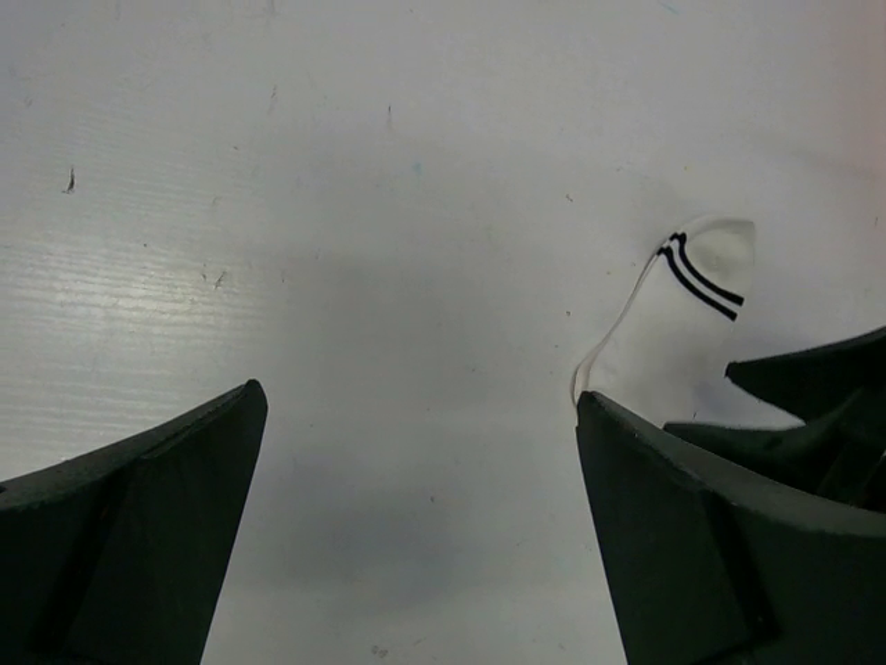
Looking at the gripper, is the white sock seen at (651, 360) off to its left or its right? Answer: Confirmed: right.
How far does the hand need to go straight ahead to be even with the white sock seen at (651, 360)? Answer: About 0.141 m along the axis.
